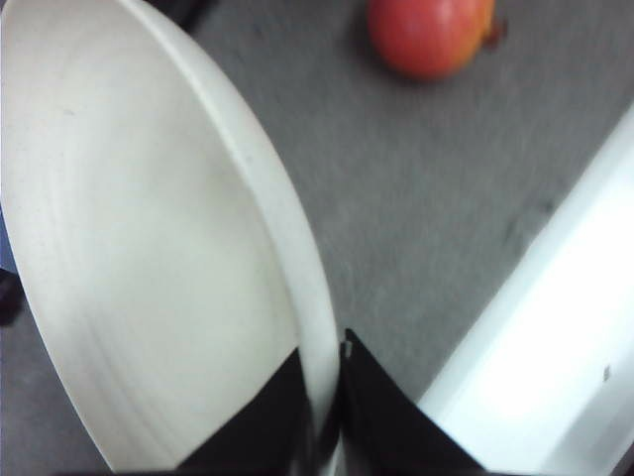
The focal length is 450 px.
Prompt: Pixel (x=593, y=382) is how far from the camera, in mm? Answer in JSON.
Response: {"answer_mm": 296}

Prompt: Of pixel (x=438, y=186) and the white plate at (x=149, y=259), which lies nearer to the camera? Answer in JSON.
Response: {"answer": "white plate at (x=149, y=259)"}

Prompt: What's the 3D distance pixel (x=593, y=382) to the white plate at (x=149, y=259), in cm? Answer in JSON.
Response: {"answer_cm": 28.5}

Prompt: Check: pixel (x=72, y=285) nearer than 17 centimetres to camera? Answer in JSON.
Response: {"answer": false}

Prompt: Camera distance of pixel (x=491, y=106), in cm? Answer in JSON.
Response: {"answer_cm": 31.9}

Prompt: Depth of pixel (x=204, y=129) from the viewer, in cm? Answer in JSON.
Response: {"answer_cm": 13.1}

